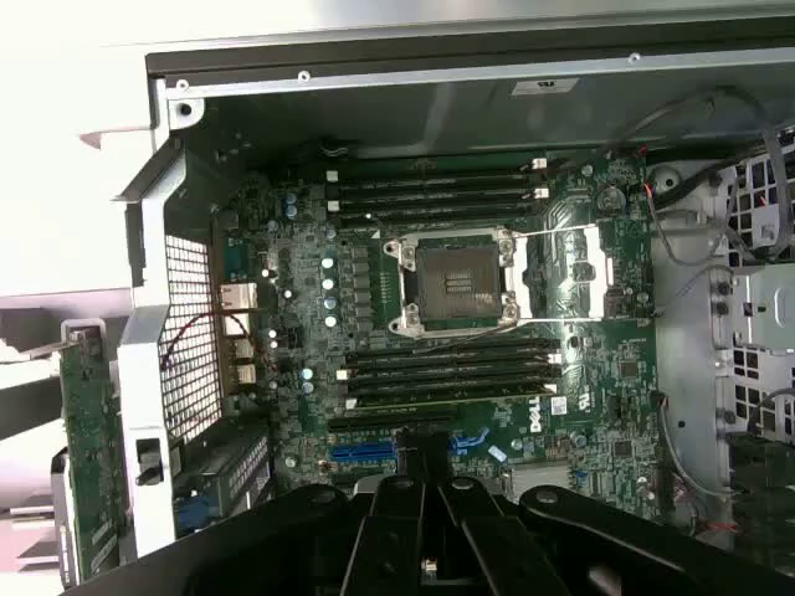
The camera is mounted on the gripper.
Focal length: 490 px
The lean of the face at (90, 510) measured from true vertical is 2°.
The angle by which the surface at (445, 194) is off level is 1°.
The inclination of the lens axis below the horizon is 89°.
